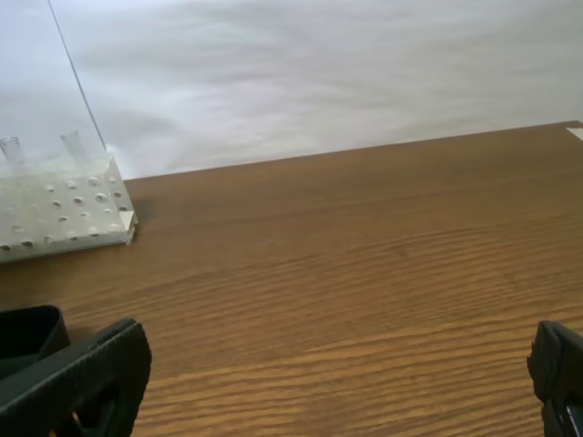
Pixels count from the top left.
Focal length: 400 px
Q1. The rack at 37,210 closer than 100 cm to the fingertips? Return a boolean.
A1. true

